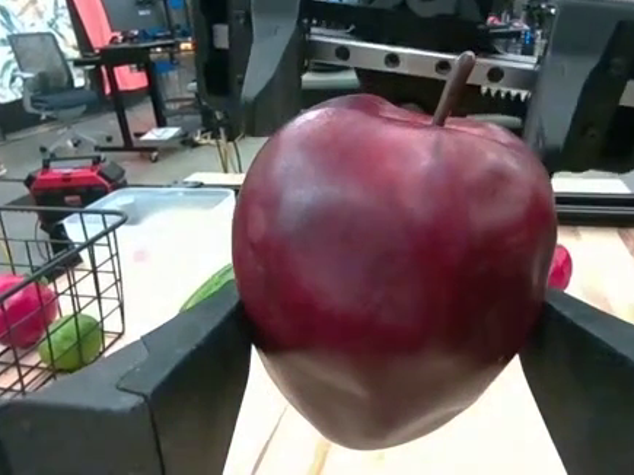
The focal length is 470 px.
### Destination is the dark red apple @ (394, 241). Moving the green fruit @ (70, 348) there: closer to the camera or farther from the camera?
closer

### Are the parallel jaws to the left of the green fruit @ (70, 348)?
No.

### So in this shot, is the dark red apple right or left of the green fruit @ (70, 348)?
right

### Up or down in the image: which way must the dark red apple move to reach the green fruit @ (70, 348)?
down

